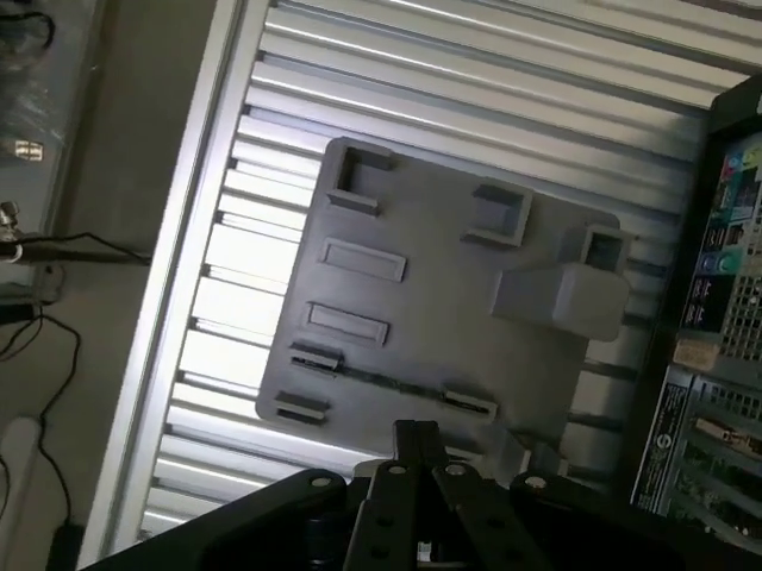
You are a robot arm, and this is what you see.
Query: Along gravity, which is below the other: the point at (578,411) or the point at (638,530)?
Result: point at (578,411)
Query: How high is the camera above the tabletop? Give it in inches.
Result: 13.4
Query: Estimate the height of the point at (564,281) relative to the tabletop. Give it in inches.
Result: 5.6
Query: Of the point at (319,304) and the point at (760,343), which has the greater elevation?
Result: point at (760,343)
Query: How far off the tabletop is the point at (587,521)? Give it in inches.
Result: 9.9
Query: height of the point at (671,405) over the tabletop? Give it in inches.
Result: 0.8
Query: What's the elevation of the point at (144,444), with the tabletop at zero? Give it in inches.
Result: 0.0
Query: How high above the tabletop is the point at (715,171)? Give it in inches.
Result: 0.7
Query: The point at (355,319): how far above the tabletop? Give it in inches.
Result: 0.7
